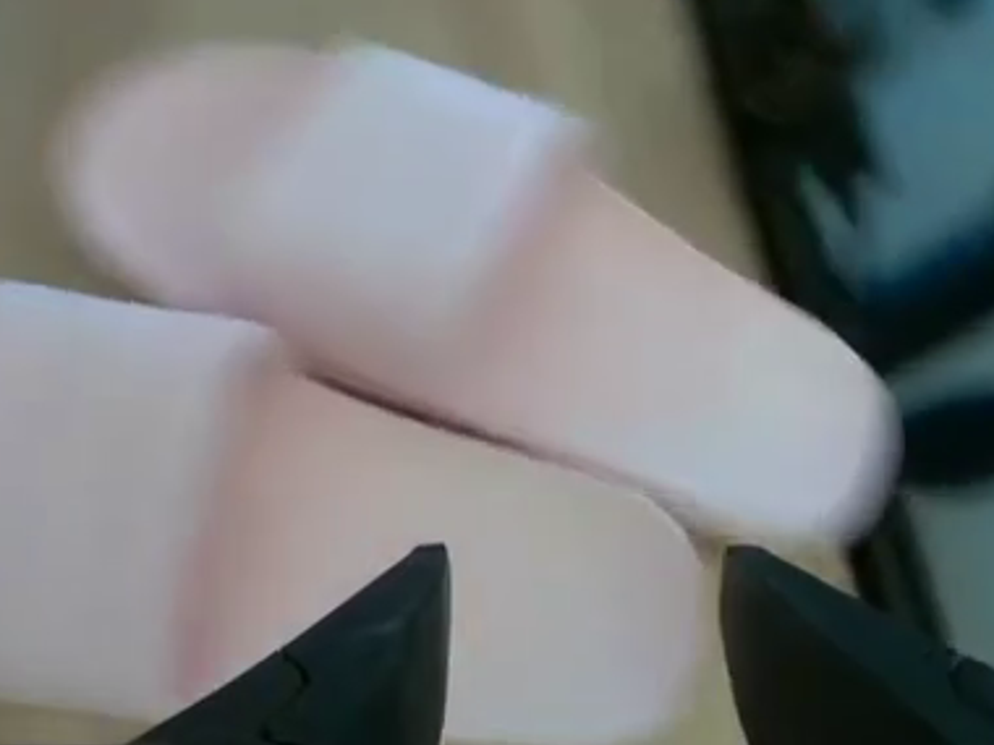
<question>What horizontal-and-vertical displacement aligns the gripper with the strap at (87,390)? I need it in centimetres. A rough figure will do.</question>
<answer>9 centimeters to the left and 0 centimeters up to line up with the strap at (87,390).</answer>
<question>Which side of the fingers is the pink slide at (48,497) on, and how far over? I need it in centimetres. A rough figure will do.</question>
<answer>It's 10 centimeters to the left.</answer>
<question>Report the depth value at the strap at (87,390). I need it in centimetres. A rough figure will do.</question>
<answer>I'd say 18 centimeters.</answer>
